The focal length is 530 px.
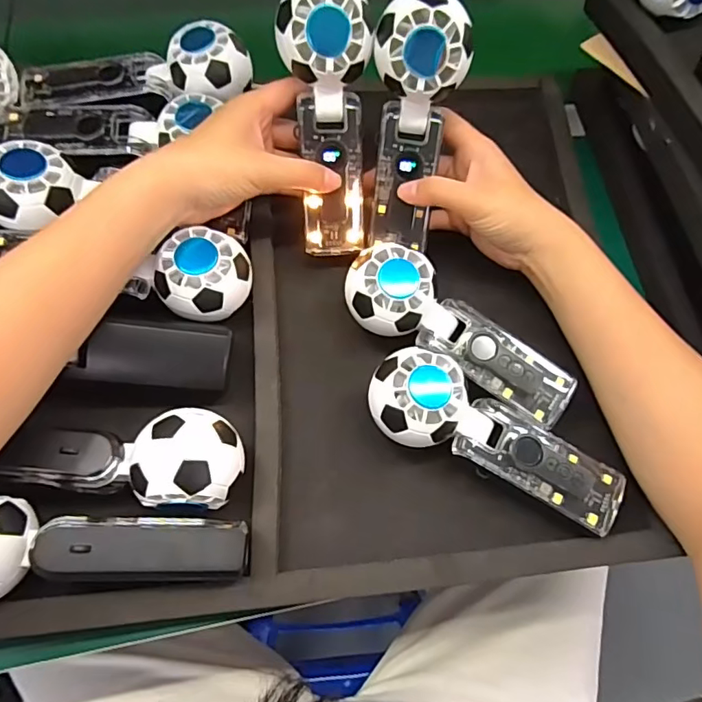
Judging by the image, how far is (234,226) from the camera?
0.41 metres

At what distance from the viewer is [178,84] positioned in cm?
43.4

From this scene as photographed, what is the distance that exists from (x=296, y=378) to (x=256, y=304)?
0.201 ft

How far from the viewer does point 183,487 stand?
0.968 ft

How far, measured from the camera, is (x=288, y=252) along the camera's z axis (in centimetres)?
42.5

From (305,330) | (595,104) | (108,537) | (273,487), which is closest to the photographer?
(108,537)

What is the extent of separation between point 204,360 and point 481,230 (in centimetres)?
21.1

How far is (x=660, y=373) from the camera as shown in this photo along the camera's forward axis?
1.030 ft

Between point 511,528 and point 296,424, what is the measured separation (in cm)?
16.1

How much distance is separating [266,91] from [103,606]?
1.133ft

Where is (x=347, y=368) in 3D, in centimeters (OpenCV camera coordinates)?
(-0.2, 1.4, 39.0)

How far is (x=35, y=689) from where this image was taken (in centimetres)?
51.1

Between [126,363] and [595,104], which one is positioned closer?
[126,363]

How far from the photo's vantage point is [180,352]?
352 millimetres

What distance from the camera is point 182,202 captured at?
343 millimetres

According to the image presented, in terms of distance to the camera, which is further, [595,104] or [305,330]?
[595,104]

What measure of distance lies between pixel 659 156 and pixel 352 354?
27.2 centimetres

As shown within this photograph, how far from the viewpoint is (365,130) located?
15.14 inches

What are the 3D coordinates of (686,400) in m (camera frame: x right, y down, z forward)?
(0.200, 0.030, 0.305)

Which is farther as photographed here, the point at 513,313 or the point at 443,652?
the point at 443,652

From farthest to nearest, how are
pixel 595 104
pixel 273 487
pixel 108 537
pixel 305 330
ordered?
pixel 595 104 → pixel 305 330 → pixel 273 487 → pixel 108 537

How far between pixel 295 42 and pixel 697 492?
1.223ft

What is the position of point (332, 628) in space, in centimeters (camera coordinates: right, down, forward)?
(-3.2, 49.6, 92.9)
